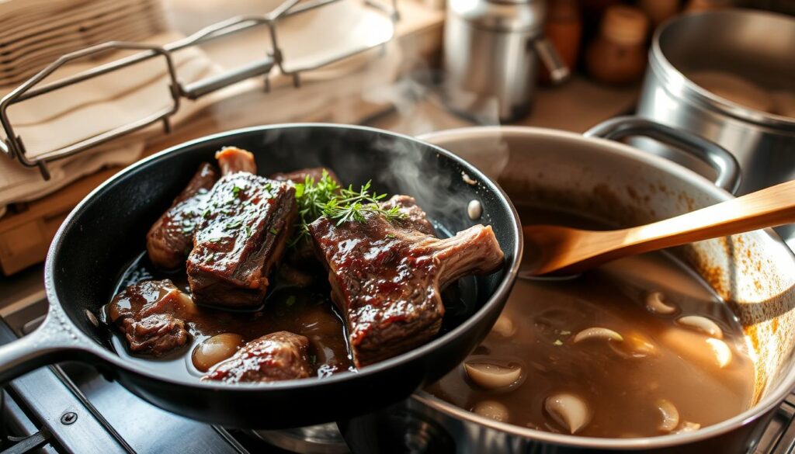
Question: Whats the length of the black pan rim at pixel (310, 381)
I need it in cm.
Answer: 26.2 centimetres

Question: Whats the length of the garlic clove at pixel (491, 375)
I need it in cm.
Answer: 3.6 centimetres

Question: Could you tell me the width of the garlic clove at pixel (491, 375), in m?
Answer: 0.017 metres

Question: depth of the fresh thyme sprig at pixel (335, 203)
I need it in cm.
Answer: 61.9 centimetres

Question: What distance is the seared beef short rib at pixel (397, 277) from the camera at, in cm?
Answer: 57.0 centimetres

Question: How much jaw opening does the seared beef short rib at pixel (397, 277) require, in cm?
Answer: 8.2 centimetres

